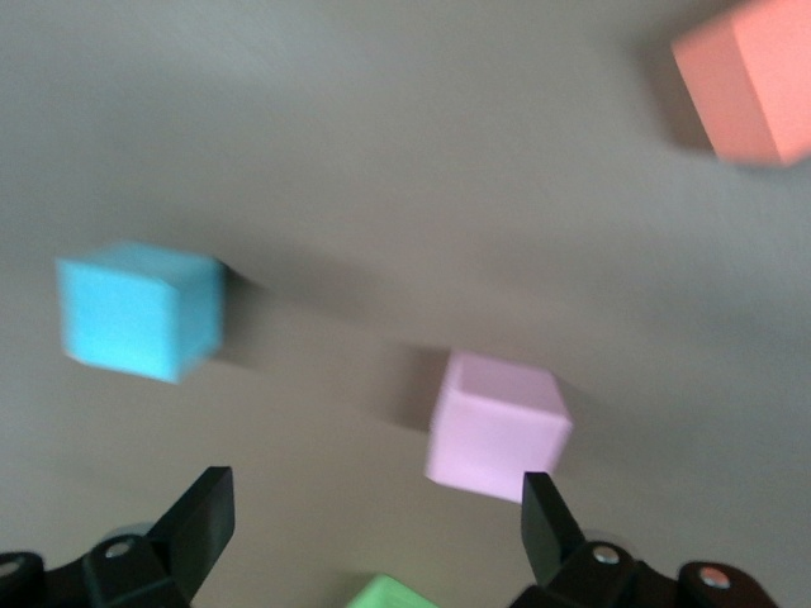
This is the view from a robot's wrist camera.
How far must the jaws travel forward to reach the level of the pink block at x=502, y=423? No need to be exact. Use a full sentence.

Projected onto the approach axis, the distance from the fingertips to the pink block at x=502, y=423 comes to 10 centimetres.

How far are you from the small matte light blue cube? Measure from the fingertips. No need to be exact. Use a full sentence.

From the end effector fingertips to the small matte light blue cube it is 18 centimetres.

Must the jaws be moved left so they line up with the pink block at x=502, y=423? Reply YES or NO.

NO

